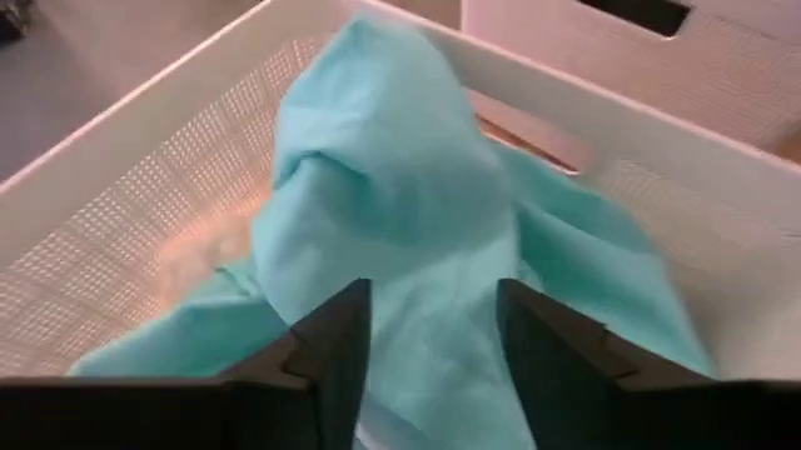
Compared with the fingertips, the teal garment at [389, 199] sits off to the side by 1.6 cm to the left.
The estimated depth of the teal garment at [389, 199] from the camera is 16.4 cm.
